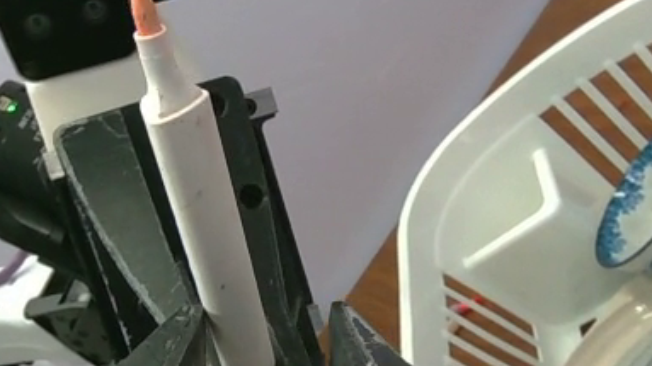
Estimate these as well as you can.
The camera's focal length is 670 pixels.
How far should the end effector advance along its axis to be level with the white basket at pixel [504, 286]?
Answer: About 22.8 cm.
